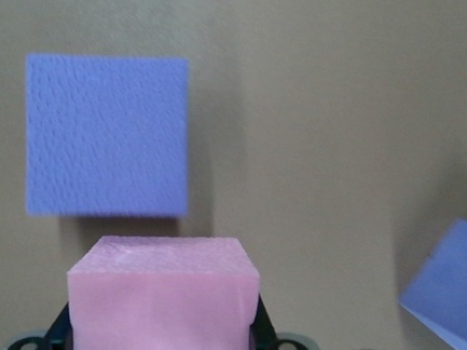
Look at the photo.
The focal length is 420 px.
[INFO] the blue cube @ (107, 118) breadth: 5.8 cm
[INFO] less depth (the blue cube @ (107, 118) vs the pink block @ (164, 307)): The pink block
